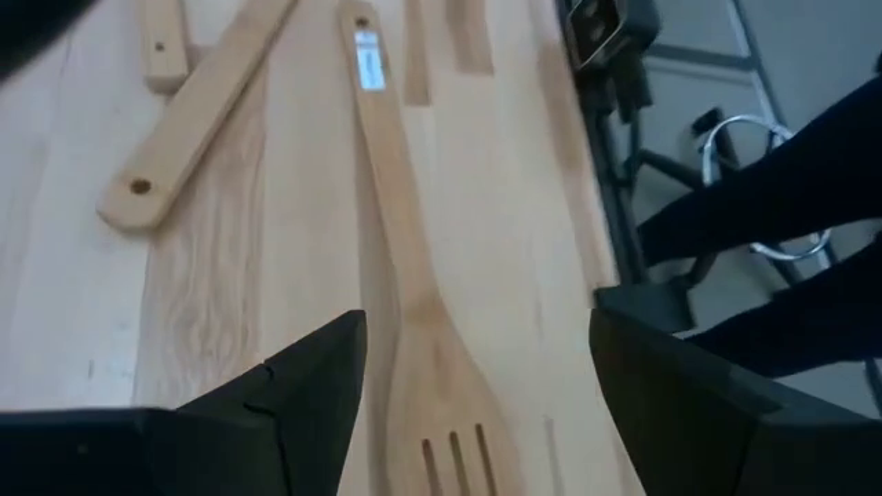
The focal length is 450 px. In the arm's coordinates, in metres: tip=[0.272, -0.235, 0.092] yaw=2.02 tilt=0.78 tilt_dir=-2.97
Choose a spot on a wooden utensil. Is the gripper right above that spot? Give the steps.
Wooden utensil: at (142, 192)
Spot straight below the gripper: (404, 381)
Offset right in the picture ≈ -0.125 m
Offset up in the picture ≈ 0.077 m
Picture right, in the arm's axes = (cos(yaw), sin(yaw)) = (cos(2.02), sin(2.02)) = (-0.434, 0.901)
Picture up, in the arm's axes = (-sin(yaw), cos(yaw)) = (-0.901, -0.434)
Move = offset right * picture right + offset up * picture up = -0.125 * (-0.434, 0.901) + 0.077 * (-0.901, -0.434) = (-0.015, -0.146) m
Goal = tip + move = (0.272, -0.235) + (-0.015, -0.146) = (0.257, -0.381) m
Distance to move = sqrt((-0.015)^2 + (-0.146)^2) = 0.147 m
Lined up (within 0.02 m)? 0.147 >= 0.02, so no
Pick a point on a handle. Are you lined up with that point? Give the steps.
Handle: at (396, 192)
Spot straight below the gripper: (404, 381)
Offset right in the picture ≈ -0.009 m
Offset up in the picture ≈ 0.096 m
Picture right, in the arm's axes = (cos(yaw), sin(yaw)) = (cos(2.02), sin(2.02)) = (-0.434, 0.901)
Picture up, in the arm's axes = (-sin(yaw), cos(yaw)) = (-0.901, -0.434)
Move = offset right * picture right + offset up * picture up = -0.009 * (-0.434, 0.901) + 0.096 * (-0.901, -0.434) = (-0.083, -0.050) m
Goal = tip + move = (0.272, -0.235) + (-0.083, -0.050) = (0.189, -0.285) m
Distance to move = sqrt((-0.083)^2 + (-0.050)^2) = 0.097 m
Lined up (within 0.02 m)? 0.097 >= 0.02, so no
